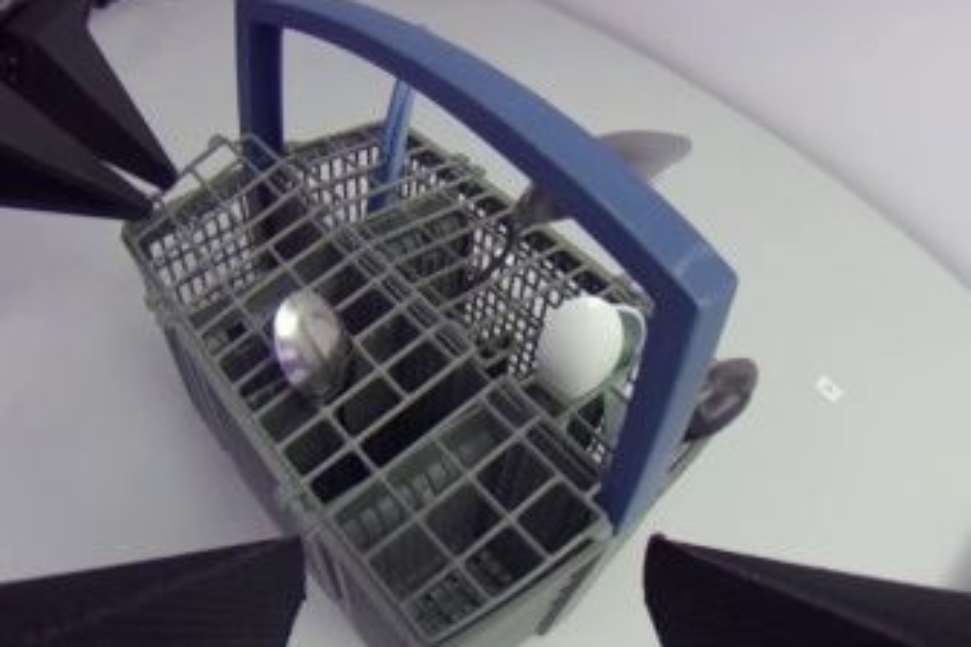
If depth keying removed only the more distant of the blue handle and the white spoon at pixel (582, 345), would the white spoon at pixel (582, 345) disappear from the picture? yes
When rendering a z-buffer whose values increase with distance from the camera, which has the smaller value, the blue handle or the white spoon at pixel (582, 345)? the blue handle
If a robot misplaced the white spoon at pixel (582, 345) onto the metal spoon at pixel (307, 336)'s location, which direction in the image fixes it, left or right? right
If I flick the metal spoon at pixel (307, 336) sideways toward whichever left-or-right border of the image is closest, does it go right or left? left
